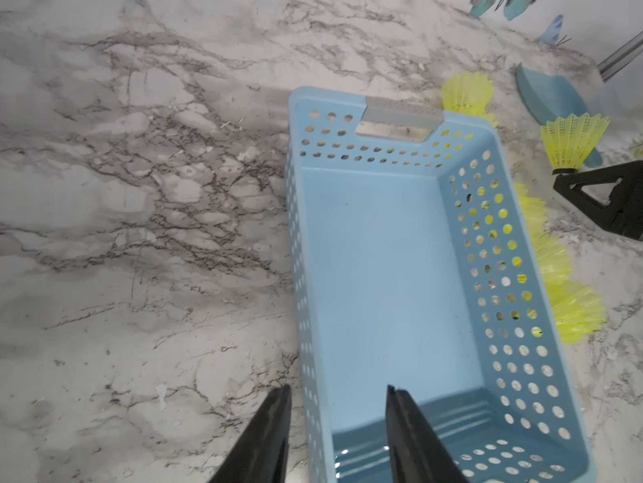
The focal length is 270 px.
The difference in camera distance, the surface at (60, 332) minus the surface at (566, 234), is -0.188 meters.
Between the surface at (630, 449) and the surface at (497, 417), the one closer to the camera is the surface at (497, 417).
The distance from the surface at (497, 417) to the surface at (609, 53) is 0.775 meters.
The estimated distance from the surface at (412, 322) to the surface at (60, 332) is 0.277 meters.
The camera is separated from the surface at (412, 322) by 0.264 meters.
